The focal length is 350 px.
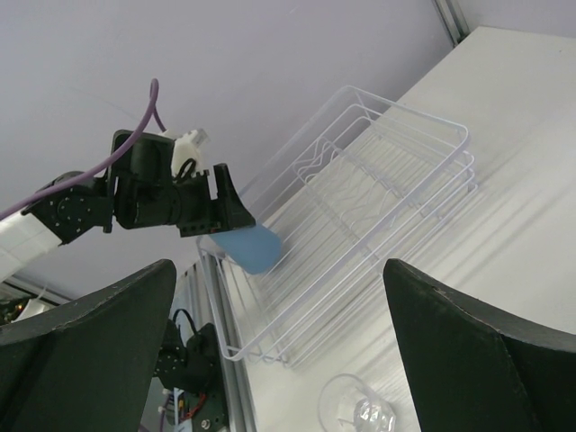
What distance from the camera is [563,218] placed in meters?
0.386

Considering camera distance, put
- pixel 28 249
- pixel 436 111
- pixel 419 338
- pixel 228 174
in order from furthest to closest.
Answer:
pixel 436 111 > pixel 228 174 > pixel 28 249 > pixel 419 338

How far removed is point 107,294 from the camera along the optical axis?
0.100 meters

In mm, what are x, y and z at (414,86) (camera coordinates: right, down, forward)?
(250, -261, 692)

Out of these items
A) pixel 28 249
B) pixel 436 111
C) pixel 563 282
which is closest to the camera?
pixel 563 282

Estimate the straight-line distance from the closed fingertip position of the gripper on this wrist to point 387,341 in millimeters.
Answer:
343

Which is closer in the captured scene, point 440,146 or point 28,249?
point 28,249

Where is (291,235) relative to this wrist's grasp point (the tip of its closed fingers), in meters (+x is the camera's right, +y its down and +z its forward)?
(0.010, 0.011, 0.531)

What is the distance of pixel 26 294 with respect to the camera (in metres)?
0.758

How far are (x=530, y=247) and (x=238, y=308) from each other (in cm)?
47.6

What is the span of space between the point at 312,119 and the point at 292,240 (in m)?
0.261

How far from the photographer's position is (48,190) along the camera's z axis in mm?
379

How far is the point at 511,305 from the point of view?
0.372 m

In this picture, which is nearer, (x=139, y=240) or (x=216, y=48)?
(x=216, y=48)

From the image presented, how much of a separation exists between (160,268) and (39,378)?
0.066m

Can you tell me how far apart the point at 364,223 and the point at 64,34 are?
566 mm

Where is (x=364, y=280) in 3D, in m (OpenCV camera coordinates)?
(0.111, 0.089, 0.513)

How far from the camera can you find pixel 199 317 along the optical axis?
72.5cm

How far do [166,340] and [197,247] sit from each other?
328 millimetres

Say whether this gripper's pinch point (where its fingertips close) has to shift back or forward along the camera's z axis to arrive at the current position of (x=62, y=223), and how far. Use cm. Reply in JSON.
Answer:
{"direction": "forward", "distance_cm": 24.2}

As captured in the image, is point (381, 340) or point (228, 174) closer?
point (381, 340)

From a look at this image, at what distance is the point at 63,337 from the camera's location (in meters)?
0.074

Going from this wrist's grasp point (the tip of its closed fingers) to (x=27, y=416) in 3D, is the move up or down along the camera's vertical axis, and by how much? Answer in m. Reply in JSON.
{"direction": "down", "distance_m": 0.017}

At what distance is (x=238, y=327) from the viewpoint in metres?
0.622

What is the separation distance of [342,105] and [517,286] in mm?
499

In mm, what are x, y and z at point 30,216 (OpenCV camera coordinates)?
(-279, -3, 377)

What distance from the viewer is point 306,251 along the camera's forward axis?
0.628m
